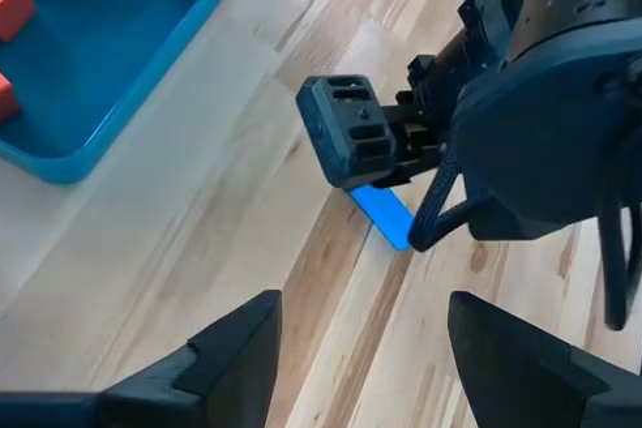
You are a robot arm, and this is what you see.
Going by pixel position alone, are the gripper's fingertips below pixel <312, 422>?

No.

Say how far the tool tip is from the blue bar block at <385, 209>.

Estimated at 0.229 metres.

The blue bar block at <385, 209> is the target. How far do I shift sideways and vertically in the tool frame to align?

It's 0.029 metres right and 0.036 metres down in the gripper's frame.

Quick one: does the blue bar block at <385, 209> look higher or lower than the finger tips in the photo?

The blue bar block at <385, 209> is higher in the photo.

